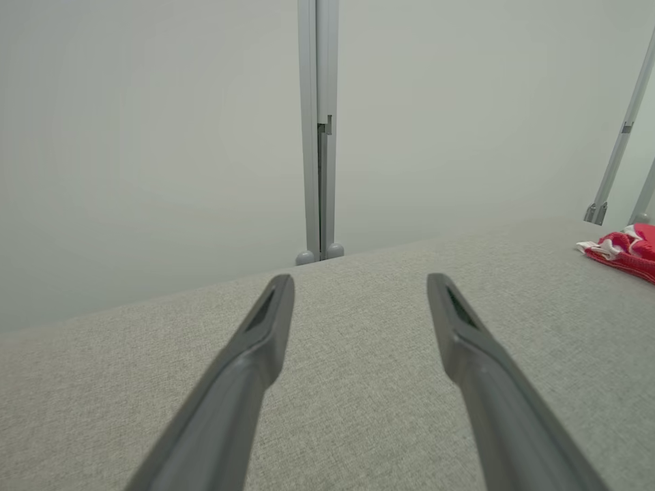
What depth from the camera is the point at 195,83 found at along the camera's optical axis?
0.526m

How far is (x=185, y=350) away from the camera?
263 mm

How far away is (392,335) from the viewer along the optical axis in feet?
0.860

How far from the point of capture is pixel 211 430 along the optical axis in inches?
2.33

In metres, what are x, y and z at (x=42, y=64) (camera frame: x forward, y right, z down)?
(0.453, -0.357, -0.228)

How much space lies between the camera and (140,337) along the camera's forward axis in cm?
28.2

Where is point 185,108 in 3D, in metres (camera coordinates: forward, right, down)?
(0.533, -0.210, -0.206)

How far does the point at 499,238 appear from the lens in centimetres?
45.5

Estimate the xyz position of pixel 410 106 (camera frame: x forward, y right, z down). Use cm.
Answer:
(67.6, 16.9, -28.3)

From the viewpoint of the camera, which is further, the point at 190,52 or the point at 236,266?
the point at 236,266

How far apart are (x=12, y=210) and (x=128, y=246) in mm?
148

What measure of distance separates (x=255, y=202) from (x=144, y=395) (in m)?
0.445

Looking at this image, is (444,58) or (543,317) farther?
(444,58)

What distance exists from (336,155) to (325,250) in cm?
20.6

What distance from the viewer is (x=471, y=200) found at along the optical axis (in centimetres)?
84.3

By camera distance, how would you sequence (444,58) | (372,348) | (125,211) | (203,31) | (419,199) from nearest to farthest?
(372,348) < (203,31) < (125,211) < (444,58) < (419,199)

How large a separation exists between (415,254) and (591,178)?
0.987 meters

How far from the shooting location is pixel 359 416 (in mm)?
196

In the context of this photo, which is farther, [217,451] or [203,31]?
[203,31]

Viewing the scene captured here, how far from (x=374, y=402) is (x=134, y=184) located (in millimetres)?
507

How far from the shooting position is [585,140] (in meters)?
0.912

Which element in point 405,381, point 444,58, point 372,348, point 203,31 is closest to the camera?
point 405,381

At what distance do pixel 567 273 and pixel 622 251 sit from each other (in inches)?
3.21
